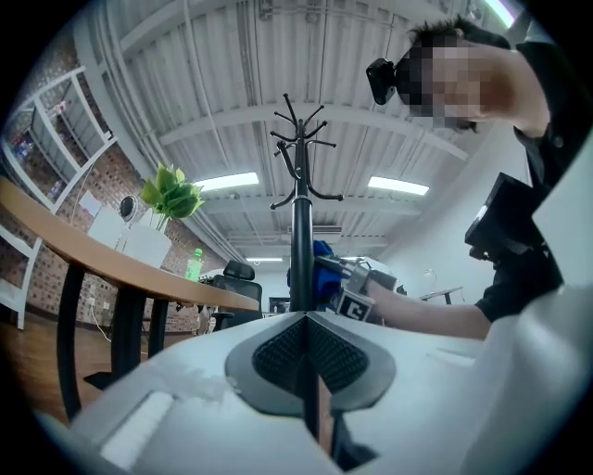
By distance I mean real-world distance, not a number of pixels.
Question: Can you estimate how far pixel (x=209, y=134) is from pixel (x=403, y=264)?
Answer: The distance is about 5.34 m.

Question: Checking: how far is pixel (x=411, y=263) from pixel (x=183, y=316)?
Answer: About 5.87 m.

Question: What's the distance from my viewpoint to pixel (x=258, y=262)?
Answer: 4.92 m from the camera.

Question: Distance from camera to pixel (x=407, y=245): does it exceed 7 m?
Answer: No.

